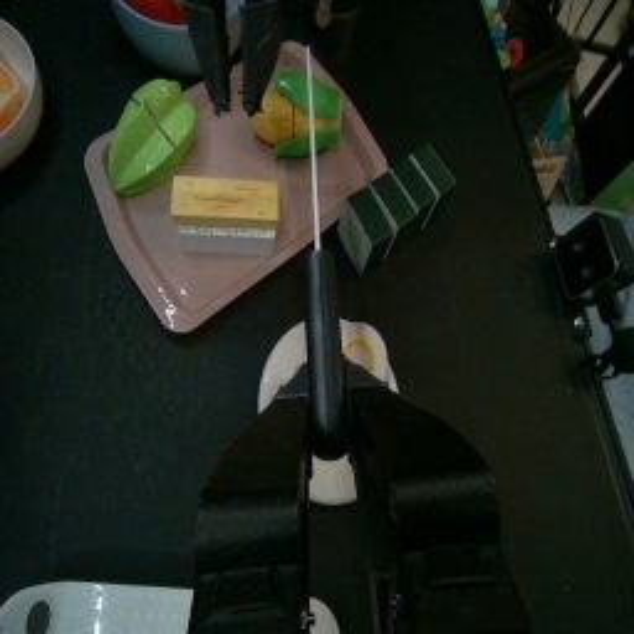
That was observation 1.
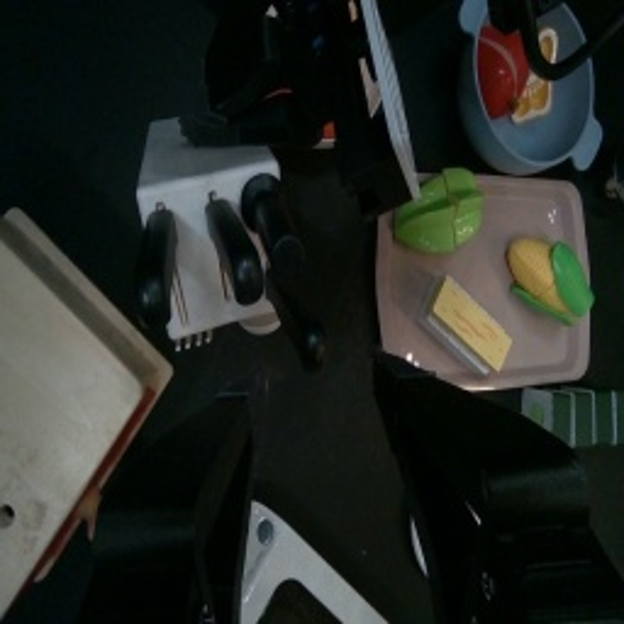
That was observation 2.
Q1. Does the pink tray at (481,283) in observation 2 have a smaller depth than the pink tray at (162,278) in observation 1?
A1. nope

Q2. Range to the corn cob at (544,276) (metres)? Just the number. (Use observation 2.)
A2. 0.329

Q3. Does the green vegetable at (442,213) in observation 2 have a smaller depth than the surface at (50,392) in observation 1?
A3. nope

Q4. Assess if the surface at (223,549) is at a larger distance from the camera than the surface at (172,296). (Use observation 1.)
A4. nope

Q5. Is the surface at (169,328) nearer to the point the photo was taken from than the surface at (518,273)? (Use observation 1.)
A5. yep

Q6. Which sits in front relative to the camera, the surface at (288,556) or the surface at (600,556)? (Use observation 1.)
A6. surface at (288,556)

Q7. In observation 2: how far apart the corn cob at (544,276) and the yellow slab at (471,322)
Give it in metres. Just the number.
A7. 0.080

